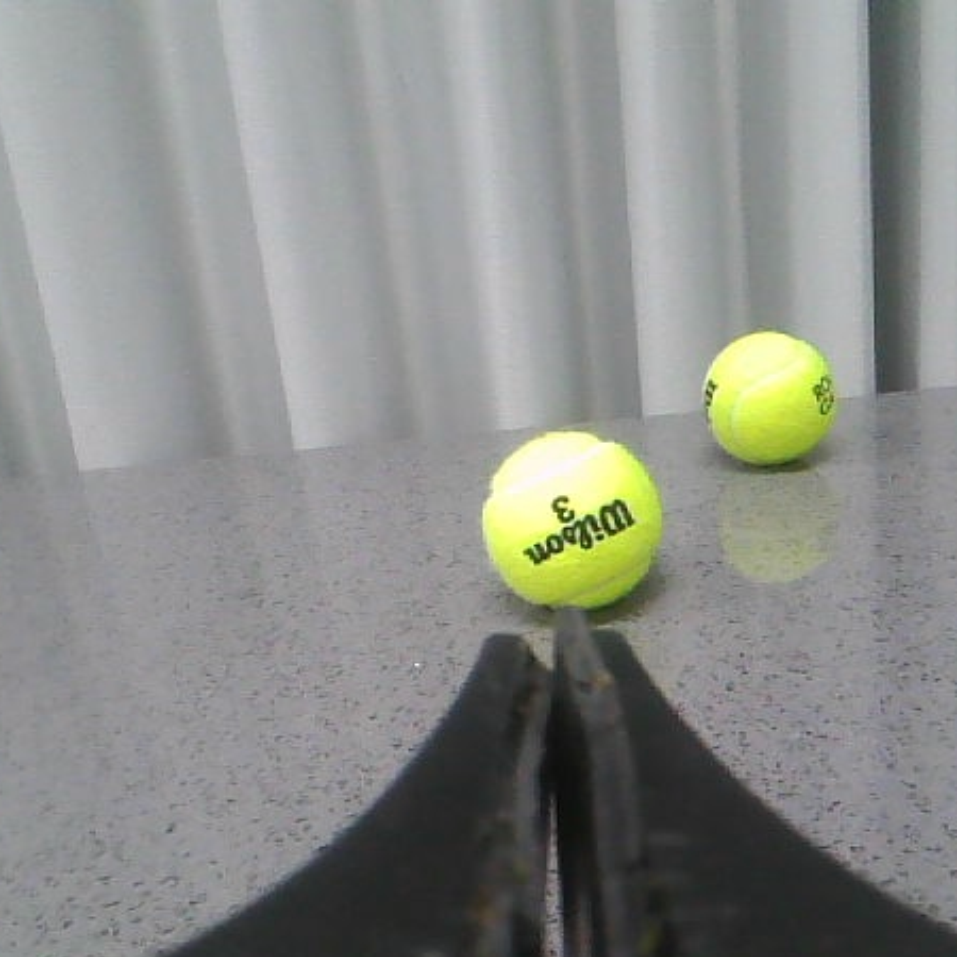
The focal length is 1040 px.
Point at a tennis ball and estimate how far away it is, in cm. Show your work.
Position in the image: (573, 509)
Edge pixels: (483, 519), (660, 519)
Apparent size = 660 - 483 = 177 px
True size ≈ 6.6 cm
Distance = focal length × true size / apparent size = 1040 × 6.6 / 177 = 38.8 cm
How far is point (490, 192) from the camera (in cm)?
62.8
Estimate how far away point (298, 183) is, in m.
0.64
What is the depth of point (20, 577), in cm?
50.8
